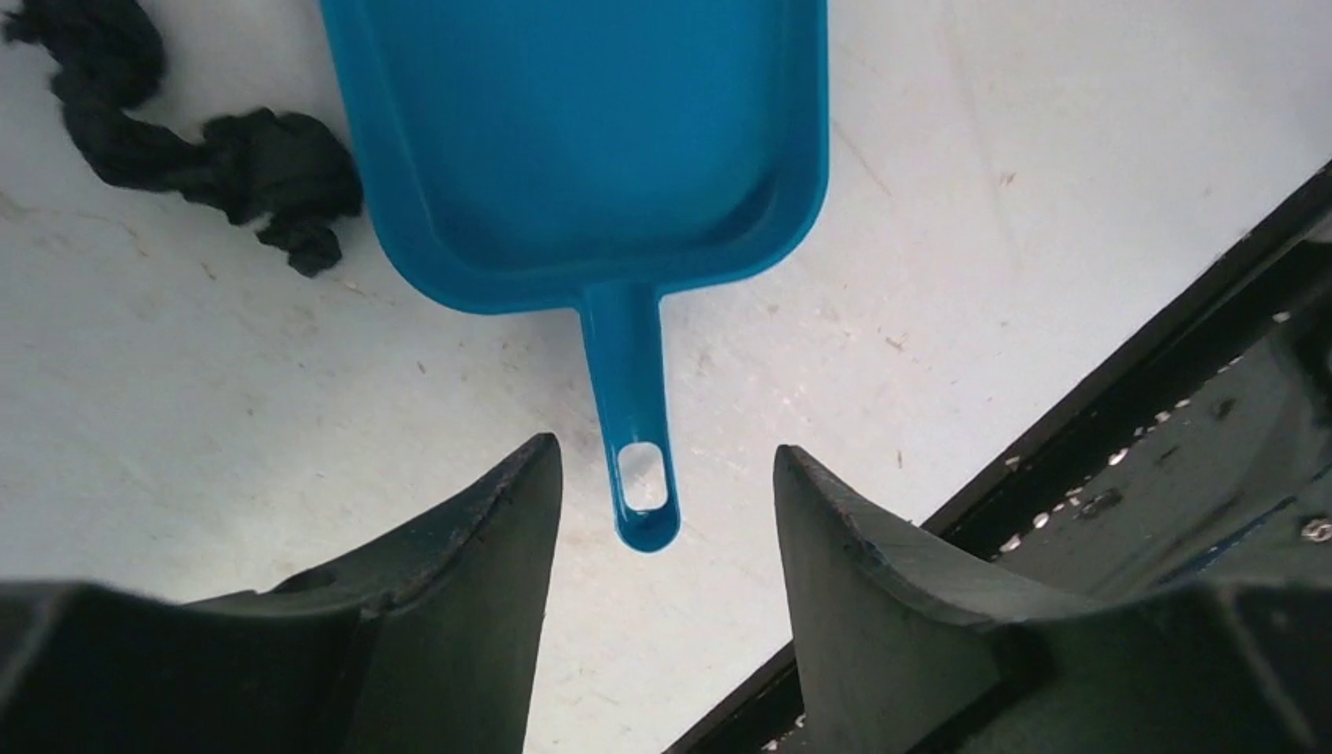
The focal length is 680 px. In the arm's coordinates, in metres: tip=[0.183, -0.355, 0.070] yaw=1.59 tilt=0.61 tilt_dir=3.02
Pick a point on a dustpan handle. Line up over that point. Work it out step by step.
Dustpan handle: pixel (622, 307)
Going straight down, the gripper lands at: (647, 394)
Gap right in the image ≈ -0.007 m
Gap up in the image ≈ 0.026 m
Image right, in the arm's axes = (cos(yaw), sin(yaw)) = (cos(1.59), sin(1.59)) = (-0.019, 1.000)
Image up, in the arm's axes = (-sin(yaw), cos(yaw)) = (-1.000, -0.019)
Move = gap right × image right + gap up × image up = -0.007 × (-0.019, 1.000) + 0.026 × (-1.000, -0.019) = (-0.026, -0.007) m
New position = tip + move = (0.183, -0.355) + (-0.026, -0.007) = (0.157, -0.362) m
Length of the move = √((-0.026)² + (-0.007)²) = 0.027 m
Lined up before the move (within 0.02 m)? 0.027 ≥ 0.02, so no
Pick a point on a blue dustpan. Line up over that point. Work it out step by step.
Blue dustpan: pixel (589, 134)
Going straight down, the gripper lands at: (647, 394)
Gap right in the image ≈ -0.015 m
Gap up in the image ≈ 0.072 m
Image right, in the arm's axes = (cos(yaw), sin(yaw)) = (cos(1.59), sin(1.59)) = (-0.019, 1.000)
Image up, in the arm's axes = (-sin(yaw), cos(yaw)) = (-1.000, -0.019)
Move = gap right × image right + gap up × image up = -0.015 × (-0.019, 1.000) + 0.072 × (-1.000, -0.019) = (-0.072, -0.016) m
New position = tip + move = (0.183, -0.355) + (-0.072, -0.016) = (0.111, -0.371) m
Length of the move = √((-0.072)² + (-0.016)²) = 0.074 m
Lined up before the move (within 0.02 m)? 0.074 ≥ 0.02, so no
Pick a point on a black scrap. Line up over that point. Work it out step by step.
Black scrap: pixel (270, 168)
Going straight down, the gripper lands at: (647, 394)
Gap right in the image ≈ -0.095 m
Gap up in the image ≈ 0.064 m
Image right, in the arm's axes = (cos(yaw), sin(yaw)) = (cos(1.59), sin(1.59)) = (-0.019, 1.000)
Image up, in the arm's axes = (-sin(yaw), cos(yaw)) = (-1.000, -0.019)
Move = gap right × image right + gap up × image up = -0.095 × (-0.019, 1.000) + 0.064 × (-1.000, -0.019) = (-0.062, -0.096) m
New position = tip + move = (0.183, -0.355) + (-0.062, -0.096) = (0.121, -0.451) m
Length of the move = √((-0.062)² + (-0.096)²) = 0.114 m
Lined up before the move (within 0.02 m)? 0.114 ≥ 0.02, so no
